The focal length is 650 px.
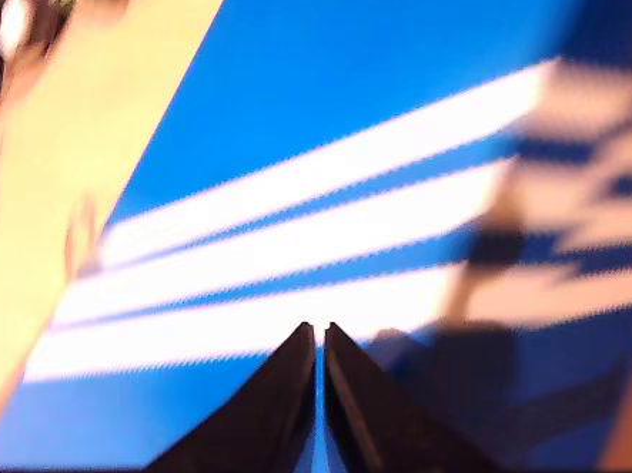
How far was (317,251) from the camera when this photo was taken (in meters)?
0.197

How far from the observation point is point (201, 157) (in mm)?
256

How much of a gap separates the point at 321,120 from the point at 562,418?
0.119m

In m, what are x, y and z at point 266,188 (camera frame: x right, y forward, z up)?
(-0.017, 0.224, 0.017)

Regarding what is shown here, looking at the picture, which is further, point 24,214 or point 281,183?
point 24,214

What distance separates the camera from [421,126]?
0.189 meters

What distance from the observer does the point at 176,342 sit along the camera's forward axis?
22.2cm

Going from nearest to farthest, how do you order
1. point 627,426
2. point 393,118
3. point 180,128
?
point 393,118, point 627,426, point 180,128

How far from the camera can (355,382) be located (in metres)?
0.103

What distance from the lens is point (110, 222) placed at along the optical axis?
280 millimetres

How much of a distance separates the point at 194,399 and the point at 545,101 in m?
0.136

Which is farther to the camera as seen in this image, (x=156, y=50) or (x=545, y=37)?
(x=156, y=50)

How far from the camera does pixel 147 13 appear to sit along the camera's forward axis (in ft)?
2.000

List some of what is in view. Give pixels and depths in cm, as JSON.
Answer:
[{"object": "striped lid", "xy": [414, 44], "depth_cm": 20.4}]

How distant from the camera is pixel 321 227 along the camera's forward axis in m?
0.199

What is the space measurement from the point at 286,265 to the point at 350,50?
80 millimetres

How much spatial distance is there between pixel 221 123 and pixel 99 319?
0.300 ft

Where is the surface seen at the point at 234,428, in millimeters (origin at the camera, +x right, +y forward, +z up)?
(-11, 90, -26)
